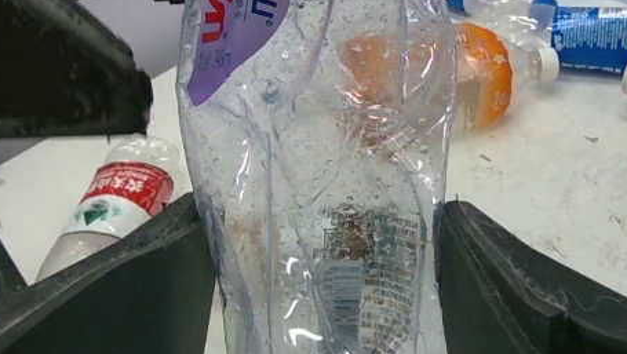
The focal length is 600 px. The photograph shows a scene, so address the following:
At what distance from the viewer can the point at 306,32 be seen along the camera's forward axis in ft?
0.398

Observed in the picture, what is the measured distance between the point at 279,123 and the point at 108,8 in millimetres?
635

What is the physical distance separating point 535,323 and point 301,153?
2.42 inches

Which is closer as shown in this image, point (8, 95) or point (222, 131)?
point (8, 95)

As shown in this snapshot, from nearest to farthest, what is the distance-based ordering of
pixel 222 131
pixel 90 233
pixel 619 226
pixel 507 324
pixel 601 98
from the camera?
pixel 507 324 → pixel 222 131 → pixel 619 226 → pixel 90 233 → pixel 601 98

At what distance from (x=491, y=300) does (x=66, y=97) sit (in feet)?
0.244

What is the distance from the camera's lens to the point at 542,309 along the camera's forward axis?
7.9 centimetres

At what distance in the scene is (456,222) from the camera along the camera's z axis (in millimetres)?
124

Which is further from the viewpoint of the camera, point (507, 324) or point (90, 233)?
point (90, 233)

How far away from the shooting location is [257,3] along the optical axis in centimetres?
11.7

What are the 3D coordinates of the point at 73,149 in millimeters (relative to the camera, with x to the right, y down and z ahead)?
(-253, -30, 643)

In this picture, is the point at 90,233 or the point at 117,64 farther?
the point at 90,233

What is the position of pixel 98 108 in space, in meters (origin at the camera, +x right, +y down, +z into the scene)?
(-0.033, -0.011, 0.093)

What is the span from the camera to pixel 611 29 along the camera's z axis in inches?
20.36

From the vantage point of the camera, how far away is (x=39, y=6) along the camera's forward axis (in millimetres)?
88

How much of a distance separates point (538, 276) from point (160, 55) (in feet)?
2.362

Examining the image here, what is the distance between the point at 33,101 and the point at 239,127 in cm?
3.8

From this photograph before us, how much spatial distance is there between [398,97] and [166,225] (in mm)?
55

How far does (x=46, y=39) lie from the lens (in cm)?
8.9

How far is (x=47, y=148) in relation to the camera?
0.653 metres

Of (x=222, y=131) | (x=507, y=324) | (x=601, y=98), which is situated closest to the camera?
(x=507, y=324)

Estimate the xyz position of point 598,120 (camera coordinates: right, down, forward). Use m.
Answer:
(0.252, -0.050, 0.513)

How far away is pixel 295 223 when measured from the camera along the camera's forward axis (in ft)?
0.413
